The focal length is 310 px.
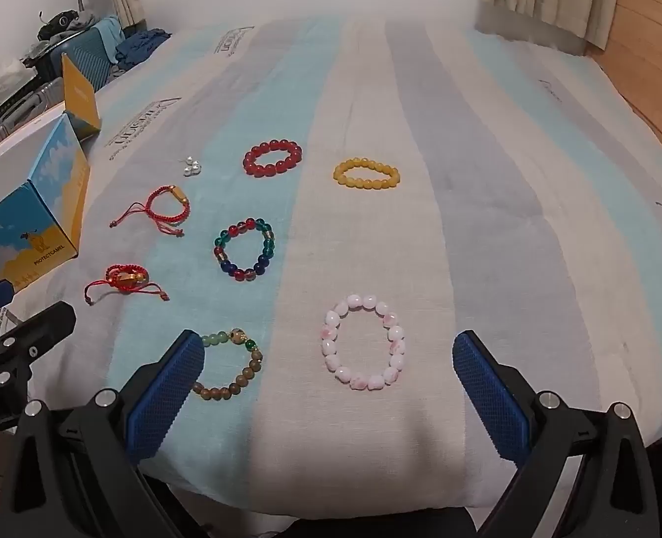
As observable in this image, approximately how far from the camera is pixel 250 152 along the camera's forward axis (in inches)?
14.13

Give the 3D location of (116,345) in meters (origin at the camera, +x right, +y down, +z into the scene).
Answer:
(-0.190, 0.071, 0.216)

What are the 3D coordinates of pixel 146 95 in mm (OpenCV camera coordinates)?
(-479, -438, 586)

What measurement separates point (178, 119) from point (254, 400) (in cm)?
50.9

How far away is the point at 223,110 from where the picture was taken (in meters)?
0.47

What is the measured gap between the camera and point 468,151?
37.1 cm

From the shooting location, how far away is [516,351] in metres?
0.21

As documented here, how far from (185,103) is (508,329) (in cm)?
67.0

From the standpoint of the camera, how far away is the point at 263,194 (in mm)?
321

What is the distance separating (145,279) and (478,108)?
0.60 meters

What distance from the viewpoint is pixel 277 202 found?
31.2 centimetres

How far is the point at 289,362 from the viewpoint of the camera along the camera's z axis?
217mm

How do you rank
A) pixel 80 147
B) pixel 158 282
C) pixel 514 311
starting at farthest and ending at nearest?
pixel 80 147 → pixel 158 282 → pixel 514 311

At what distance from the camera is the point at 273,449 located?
0.587ft

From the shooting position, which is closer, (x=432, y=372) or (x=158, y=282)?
(x=432, y=372)

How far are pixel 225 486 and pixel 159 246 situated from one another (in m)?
0.23

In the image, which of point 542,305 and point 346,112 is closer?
point 542,305

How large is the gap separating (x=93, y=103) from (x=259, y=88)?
0.39 meters

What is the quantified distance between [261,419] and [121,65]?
1.35 meters

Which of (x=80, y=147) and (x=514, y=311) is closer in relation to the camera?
(x=514, y=311)

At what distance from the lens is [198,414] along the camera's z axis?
190 millimetres

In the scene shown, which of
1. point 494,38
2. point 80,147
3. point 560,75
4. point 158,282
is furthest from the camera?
point 494,38

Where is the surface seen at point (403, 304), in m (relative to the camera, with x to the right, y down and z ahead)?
(0.059, 0.029, 0.242)
